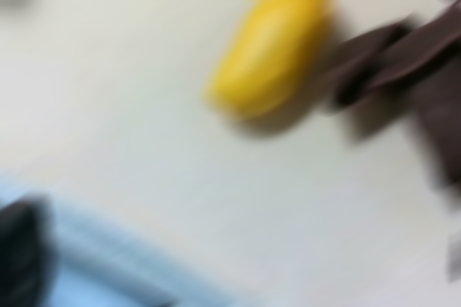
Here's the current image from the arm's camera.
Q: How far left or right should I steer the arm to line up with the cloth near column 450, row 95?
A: Right 14.7 centimetres.
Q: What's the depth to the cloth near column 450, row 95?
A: Roughly 36.0 centimetres.
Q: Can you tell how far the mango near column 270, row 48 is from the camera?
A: Roughly 39.3 centimetres.
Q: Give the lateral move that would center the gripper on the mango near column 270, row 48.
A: Right 3.1 centimetres.
